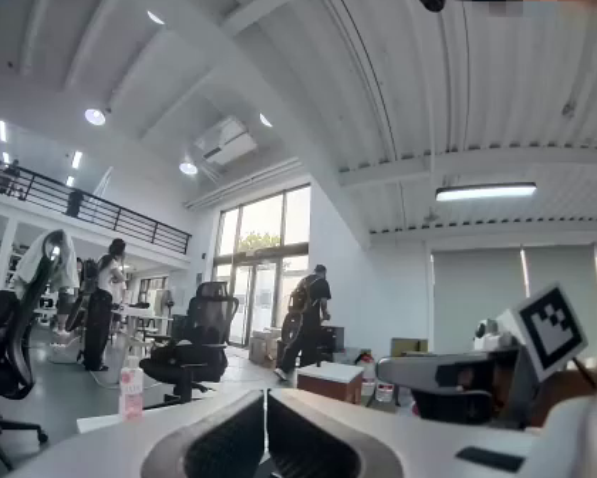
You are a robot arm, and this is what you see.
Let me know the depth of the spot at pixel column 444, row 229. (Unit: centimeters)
359.8 centimeters
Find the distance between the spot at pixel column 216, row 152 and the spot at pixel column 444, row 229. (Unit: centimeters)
502.8 centimeters
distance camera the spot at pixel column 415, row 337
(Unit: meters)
3.229 meters
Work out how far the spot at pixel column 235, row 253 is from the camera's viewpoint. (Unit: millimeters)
5636 millimeters
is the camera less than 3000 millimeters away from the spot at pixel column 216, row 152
No
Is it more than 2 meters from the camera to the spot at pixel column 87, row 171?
Yes
